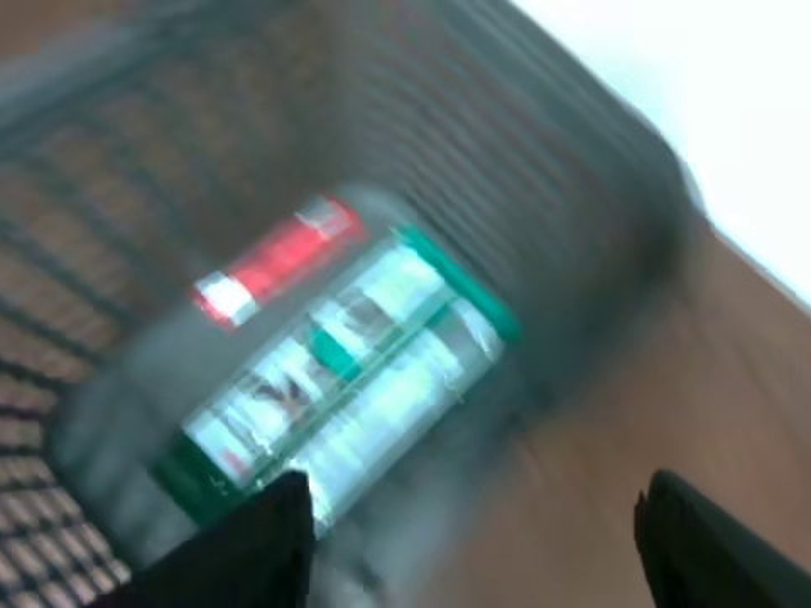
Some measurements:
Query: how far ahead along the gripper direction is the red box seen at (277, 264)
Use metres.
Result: 0.390
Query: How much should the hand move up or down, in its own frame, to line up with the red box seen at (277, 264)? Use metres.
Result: down: 0.113
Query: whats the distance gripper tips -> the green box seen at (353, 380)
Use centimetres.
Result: 39.0
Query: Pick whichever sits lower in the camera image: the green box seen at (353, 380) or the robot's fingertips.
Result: the robot's fingertips
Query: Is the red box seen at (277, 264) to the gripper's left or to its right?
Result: left
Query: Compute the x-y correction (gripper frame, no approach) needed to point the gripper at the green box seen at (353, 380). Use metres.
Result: left: 0.104, then down: 0.193
